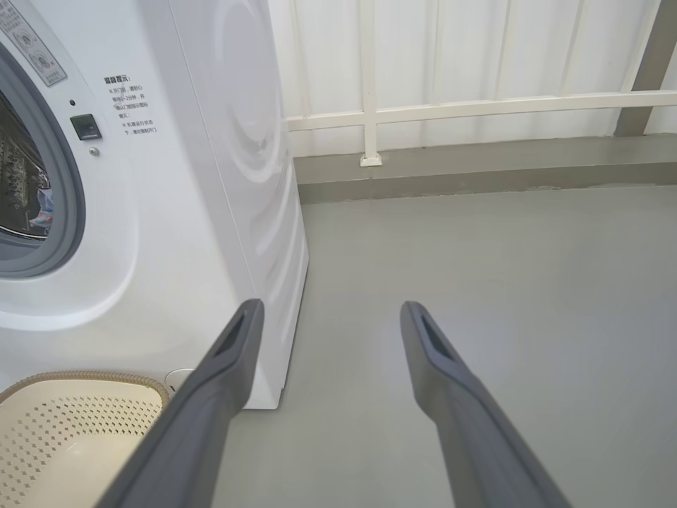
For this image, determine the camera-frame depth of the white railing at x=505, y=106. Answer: 1036mm
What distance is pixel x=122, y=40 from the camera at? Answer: 241mm
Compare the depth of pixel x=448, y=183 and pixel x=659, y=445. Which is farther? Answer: Pixel x=448, y=183
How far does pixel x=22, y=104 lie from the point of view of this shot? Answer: 282mm
